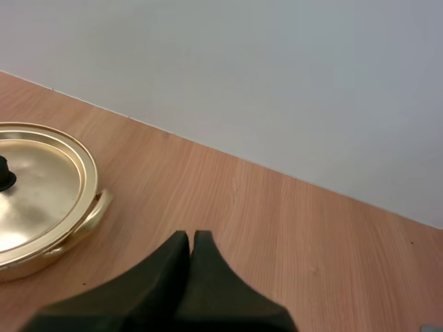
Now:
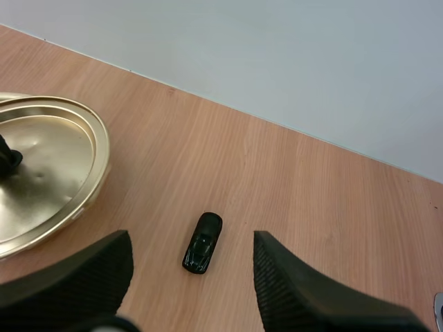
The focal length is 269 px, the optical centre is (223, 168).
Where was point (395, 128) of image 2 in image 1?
[367, 169]
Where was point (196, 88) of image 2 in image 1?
[189, 133]
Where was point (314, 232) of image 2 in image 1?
[301, 265]
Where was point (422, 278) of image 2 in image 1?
[407, 310]
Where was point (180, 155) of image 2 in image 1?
[174, 192]
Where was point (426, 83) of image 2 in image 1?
[387, 129]
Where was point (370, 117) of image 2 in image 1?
[345, 159]
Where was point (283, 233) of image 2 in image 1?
[272, 266]
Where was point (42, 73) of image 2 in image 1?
[48, 117]
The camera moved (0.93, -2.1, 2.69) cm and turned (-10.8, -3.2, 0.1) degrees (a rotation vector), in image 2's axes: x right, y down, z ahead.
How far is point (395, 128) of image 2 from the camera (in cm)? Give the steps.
Same point in image 1: (367, 169)
Lens distortion: small
With the camera's turn undone = (367, 169) rotated by (10.8, 3.2, -0.1) degrees = (390, 117)
Disparity in y = 117 - 128 = -11 px
Pixels from centre = 117 - 168 = -51 px
Depth = (focal length * move down - pixels from centre * move ahead) / disparity = (269 * (-2.1) - (-51) * 2.69) / (-11) = (-564.9 - (-137.19)) / (-11) = -427.71 / (-11) = 38.9 cm
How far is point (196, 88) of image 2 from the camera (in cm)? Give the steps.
Same point in image 1: (189, 133)
Lens distortion: small
With the camera's turn undone = (189, 133) rotated by (10.8, 3.2, -0.1) degrees = (203, 80)
Disparity in y = 80 - 88 = -8 px, too small to triangulate
Depth by eye ~ 42.2 cm
